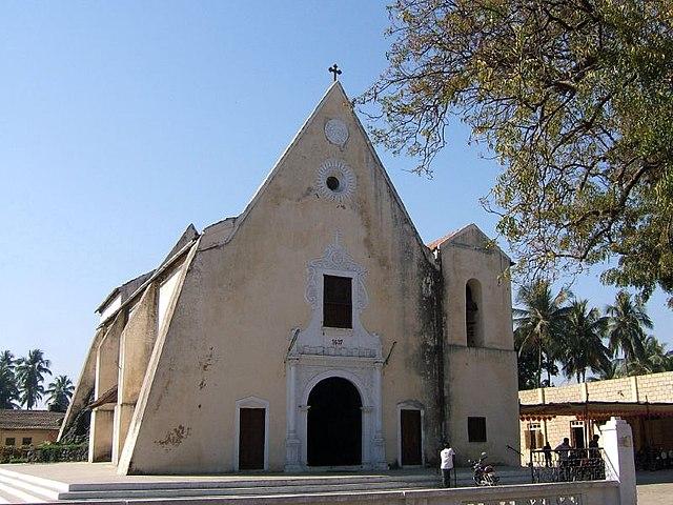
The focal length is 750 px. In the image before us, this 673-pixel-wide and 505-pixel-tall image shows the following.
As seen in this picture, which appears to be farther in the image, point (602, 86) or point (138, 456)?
point (138, 456)

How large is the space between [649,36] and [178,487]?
12.3m

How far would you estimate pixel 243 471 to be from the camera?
19422 millimetres

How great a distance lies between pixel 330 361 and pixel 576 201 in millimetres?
10095

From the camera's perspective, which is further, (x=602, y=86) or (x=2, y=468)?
(x=2, y=468)

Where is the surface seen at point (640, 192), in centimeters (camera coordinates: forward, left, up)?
(1263, -511, 101)

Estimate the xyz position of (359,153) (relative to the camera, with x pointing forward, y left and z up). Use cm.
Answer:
(2325, -70, 307)

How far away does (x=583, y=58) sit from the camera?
1097 centimetres

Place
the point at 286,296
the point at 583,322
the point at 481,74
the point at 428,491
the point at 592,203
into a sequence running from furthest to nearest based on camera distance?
1. the point at 583,322
2. the point at 286,296
3. the point at 592,203
4. the point at 481,74
5. the point at 428,491

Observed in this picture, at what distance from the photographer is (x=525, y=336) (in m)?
46.6

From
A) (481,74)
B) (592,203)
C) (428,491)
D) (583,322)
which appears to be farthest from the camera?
(583,322)

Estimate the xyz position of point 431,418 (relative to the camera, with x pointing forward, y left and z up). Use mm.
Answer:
(22516, -2845, -4951)

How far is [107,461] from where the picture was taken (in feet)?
78.5

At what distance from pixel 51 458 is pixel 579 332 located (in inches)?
1292

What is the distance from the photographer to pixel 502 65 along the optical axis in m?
11.3

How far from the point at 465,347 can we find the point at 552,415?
557cm

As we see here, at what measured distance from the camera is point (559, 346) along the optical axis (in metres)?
45.9

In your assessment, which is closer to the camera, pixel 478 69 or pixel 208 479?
pixel 478 69

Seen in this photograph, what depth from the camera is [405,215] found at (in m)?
23.7

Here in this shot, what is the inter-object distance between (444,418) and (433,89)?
12.8 m

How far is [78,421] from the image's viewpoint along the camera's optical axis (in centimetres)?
2852

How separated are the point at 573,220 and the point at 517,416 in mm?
12616

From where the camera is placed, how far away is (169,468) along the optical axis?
18.5m
